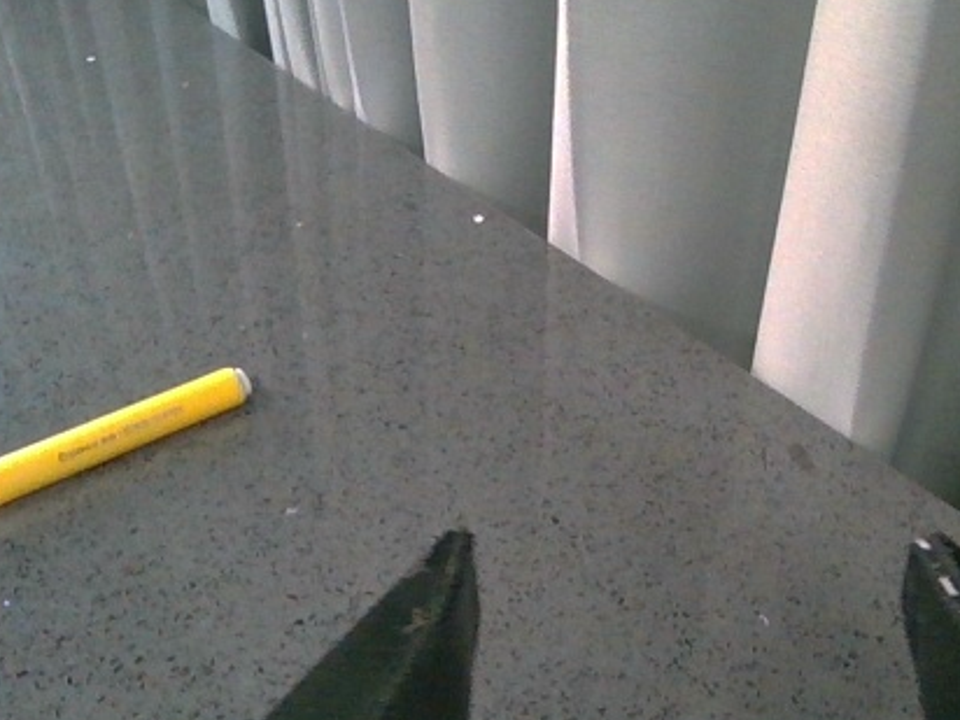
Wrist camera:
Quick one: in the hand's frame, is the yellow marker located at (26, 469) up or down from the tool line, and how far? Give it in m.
down 0.13

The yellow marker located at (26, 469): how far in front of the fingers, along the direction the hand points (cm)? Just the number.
19

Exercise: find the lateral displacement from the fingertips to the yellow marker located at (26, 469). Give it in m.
left 0.22

